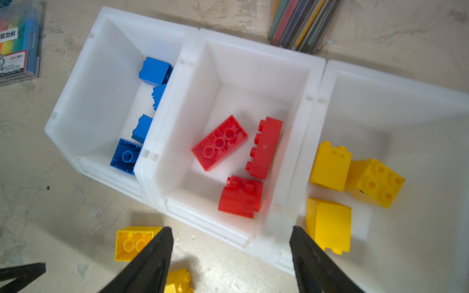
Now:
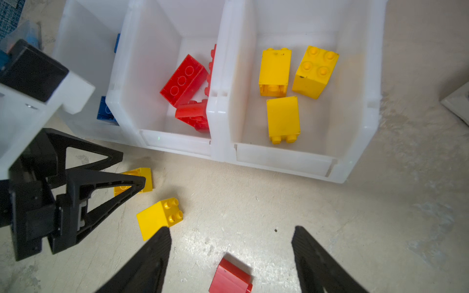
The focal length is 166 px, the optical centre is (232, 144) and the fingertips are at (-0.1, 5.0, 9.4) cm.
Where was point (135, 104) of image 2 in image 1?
[166, 171]
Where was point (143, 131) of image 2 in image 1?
[168, 200]
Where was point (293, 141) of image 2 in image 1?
[338, 254]
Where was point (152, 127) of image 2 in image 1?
[177, 192]
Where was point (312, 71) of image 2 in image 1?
[375, 190]
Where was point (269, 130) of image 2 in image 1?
[315, 235]
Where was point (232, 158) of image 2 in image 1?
[270, 259]
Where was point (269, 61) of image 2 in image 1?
[326, 158]
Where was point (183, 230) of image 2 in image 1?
out of view
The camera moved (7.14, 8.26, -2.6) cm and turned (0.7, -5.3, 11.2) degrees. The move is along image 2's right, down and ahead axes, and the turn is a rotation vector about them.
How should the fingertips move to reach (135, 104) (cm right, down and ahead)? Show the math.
Same point in image 1: (166, 171)
Lens distortion: small
Without the rotation = (166, 171) rotated by (-0.7, 5.3, -11.2) degrees = (189, 183)
Parallax in y = 183 - 104 = 79 px
Pixels from centre = 183 - 144 = 39 px
Depth = (focal length · move down - pixels from centre · move ahead) / parallax = (166 · 8.26 - 39 · (-2.6)) / 79 = (1371.16 - (-101.4)) / 79 = 1472.56 / 79 = 18.6 cm
Right of the camera ≈ -10.9 cm
Down from the camera ≈ -4.2 cm
Offset = (right, down, depth) - fingertips = (-10.9, -4.2, 18.6) - (-0.1, 5.0, 9.4) = (-10.8, -9.2, 9.2) cm
If I closed now, would that point be between the fingertips? no
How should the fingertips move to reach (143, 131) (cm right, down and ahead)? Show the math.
Same point in image 1: (168, 200)
Lens distortion: small
Without the rotation = (168, 200) rotated by (-0.7, 5.3, -11.2) degrees = (197, 210)
Parallax in y = 210 - 131 = 79 px
Pixels from centre = 210 - 144 = 66 px
Depth = (focal length · move down - pixels from centre · move ahead) / parallax = (166 · 8.26 - 66 · (-2.6)) / 79 = (1371.16 - (-171.6)) / 79 = 1542.76 / 79 = 19.5 cm
Right of the camera = (x - centre x) · depth / focal length = (143 - 232) · 19.5 / 166 = -10.5 cm
Down from the camera = (y - centre y) · depth / focal length = (131 - 144) · 19.5 / 166 = -1.5 cm
Offset = (right, down, depth) - fingertips = (-10.5, -1.5, 19.5) - (-0.1, 5.0, 9.4) = (-10.4, -6.5, 10.1) cm
If I closed now, would that point be between the fingertips? no
